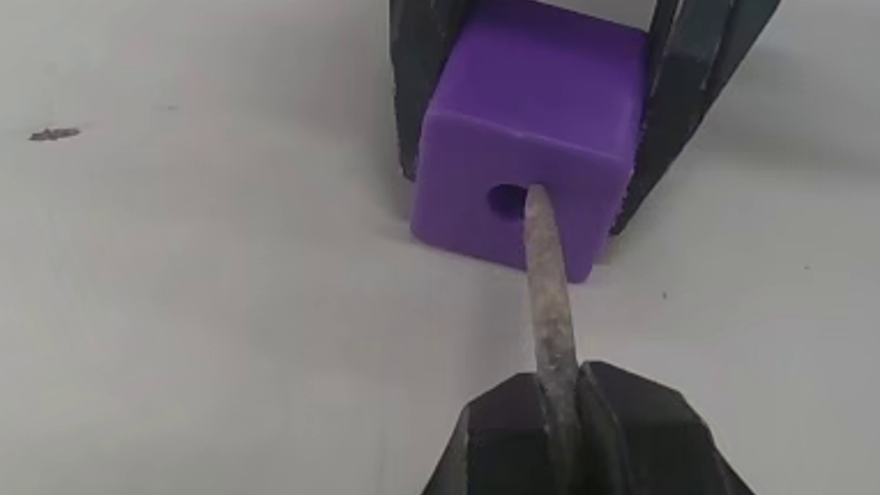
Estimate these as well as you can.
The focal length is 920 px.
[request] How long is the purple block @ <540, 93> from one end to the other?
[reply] Looks like 0.042 m.
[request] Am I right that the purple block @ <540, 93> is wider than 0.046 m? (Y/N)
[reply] N
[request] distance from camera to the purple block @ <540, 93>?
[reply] That's 0.135 m.
